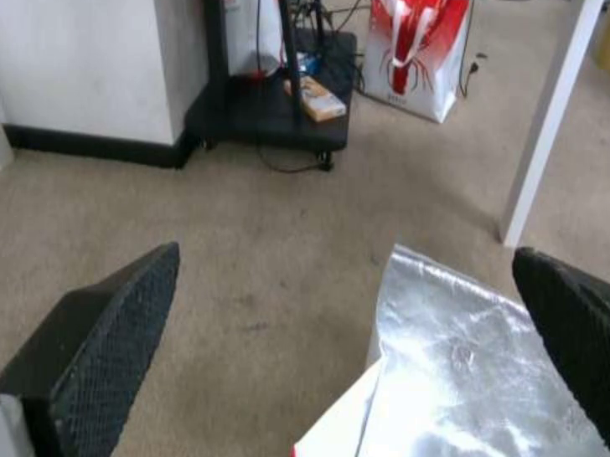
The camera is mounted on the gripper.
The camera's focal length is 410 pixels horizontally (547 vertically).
the point at 197,291 depth (from camera): 758 mm.
camera range to the point at 555,175: 1081 mm.
distance from camera to the point at 399,312: 374 mm.
camera range to the point at 42,413: 61 mm.
the point at 503,0 depth (from camera): 2367 mm.
Euclidean the point at 42,413–the point at 488,56: 1913 mm.
closest to lens, the point at 488,56 or the point at 478,302: The point at 478,302.
distance between the point at 478,302 and the point at 503,0: 2498 mm.
